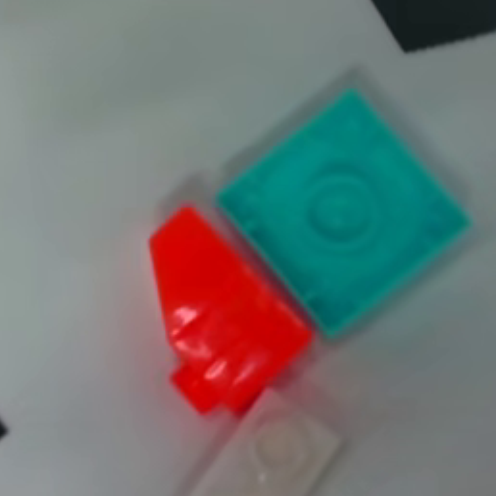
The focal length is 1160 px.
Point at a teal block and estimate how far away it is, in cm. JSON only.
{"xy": [343, 210], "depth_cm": 20.4}
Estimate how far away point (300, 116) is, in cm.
21.7
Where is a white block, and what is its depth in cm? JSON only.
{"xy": [256, 491], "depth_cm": 19.6}
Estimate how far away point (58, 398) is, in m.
0.211
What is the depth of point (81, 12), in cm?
22.4
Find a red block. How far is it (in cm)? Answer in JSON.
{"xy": [225, 322], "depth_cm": 19.7}
